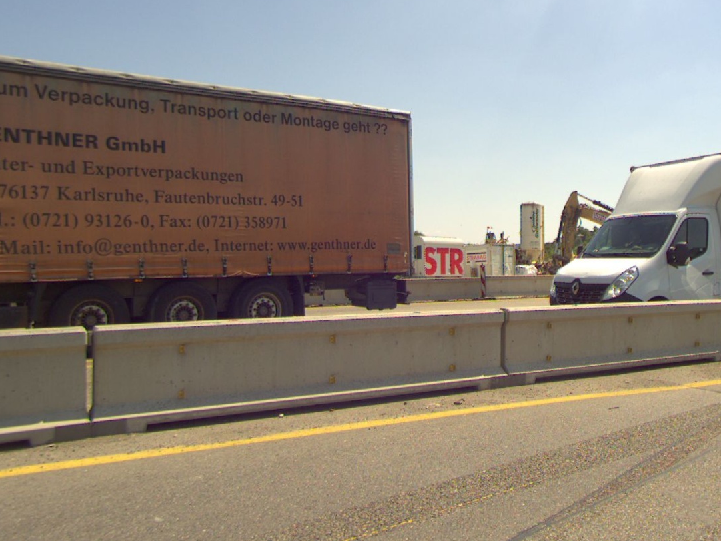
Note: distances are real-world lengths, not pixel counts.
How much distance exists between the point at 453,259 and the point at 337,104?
3170cm

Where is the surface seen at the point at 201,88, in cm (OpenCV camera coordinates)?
(-247, -274, 1049)

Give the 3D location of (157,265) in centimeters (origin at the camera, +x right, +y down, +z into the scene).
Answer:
(-302, -8, 1016)

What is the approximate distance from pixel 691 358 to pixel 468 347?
11.8 ft

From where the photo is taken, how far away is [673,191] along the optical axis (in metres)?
11.1

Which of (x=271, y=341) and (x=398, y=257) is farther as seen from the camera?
(x=398, y=257)

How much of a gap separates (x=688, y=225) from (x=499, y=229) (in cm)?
3471

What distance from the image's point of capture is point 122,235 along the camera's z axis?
992 cm

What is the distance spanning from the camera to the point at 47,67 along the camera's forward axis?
9.40 metres

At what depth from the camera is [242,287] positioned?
10.9 m

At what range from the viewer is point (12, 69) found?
919 centimetres

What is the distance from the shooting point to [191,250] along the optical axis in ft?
34.2

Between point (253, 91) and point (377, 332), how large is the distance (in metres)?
6.10

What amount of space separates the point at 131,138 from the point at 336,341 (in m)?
5.55

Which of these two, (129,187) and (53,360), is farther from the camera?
(129,187)

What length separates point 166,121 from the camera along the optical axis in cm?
1022

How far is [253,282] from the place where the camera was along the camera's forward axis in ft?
38.0

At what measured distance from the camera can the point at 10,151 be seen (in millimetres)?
9218

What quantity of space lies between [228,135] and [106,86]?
6.14 ft

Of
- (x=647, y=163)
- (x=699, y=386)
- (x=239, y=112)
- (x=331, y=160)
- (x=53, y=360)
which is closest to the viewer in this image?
(x=53, y=360)

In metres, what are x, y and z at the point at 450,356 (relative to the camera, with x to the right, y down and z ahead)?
(0.94, 0.86, 6.77)

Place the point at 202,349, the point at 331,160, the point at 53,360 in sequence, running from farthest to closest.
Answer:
the point at 331,160 > the point at 202,349 > the point at 53,360

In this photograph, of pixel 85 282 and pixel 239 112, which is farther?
pixel 239 112
